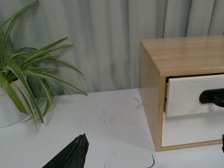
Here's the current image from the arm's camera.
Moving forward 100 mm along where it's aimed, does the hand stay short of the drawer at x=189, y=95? yes
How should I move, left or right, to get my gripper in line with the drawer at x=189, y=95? right
